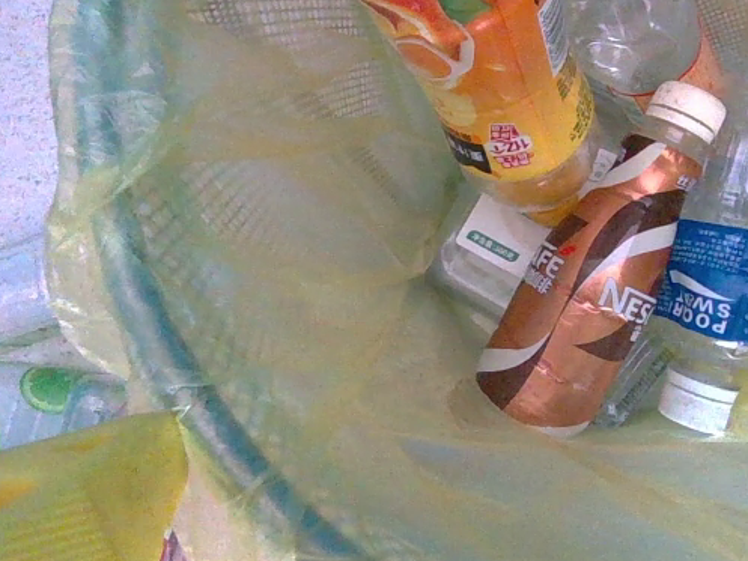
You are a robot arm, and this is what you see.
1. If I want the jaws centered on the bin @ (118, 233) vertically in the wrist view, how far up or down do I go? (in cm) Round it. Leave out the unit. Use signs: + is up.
3
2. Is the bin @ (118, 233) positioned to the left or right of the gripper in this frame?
left
